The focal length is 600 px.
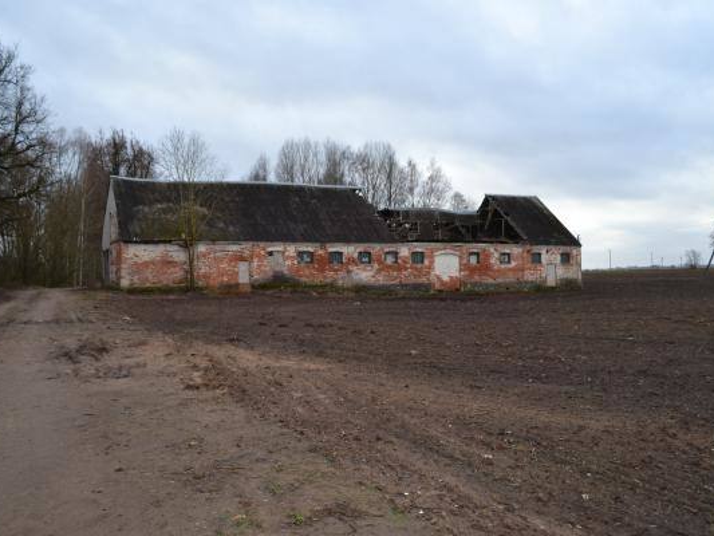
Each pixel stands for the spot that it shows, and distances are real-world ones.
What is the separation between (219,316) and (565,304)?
13.7 meters

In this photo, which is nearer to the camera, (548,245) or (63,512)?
(63,512)

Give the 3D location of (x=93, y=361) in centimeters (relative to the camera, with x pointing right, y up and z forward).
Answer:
(-444, -157, 1021)

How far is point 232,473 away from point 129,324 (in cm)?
1251

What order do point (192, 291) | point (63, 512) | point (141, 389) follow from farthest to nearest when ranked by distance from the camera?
1. point (192, 291)
2. point (141, 389)
3. point (63, 512)

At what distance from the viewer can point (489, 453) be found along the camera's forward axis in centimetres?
522

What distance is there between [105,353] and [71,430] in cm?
545

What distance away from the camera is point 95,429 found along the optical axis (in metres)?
5.99

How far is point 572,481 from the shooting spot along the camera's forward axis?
15.0 feet

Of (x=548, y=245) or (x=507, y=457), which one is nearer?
(x=507, y=457)

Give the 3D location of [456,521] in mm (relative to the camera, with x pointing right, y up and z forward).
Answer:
(626, -1602, 3814)

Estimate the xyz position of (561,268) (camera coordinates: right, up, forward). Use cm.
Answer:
(1307, -4, 3846)

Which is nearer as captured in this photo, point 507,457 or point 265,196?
point 507,457

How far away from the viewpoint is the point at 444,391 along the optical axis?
25.5ft

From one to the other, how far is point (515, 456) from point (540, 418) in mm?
1409

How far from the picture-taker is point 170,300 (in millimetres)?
26126

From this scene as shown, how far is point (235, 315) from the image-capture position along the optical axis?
19.4 metres

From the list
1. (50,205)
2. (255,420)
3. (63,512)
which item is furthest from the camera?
(50,205)

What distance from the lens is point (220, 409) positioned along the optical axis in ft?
22.3

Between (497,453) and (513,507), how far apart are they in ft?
3.79

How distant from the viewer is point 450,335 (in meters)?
13.9

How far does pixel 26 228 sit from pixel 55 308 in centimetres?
2145

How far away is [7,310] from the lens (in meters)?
21.0
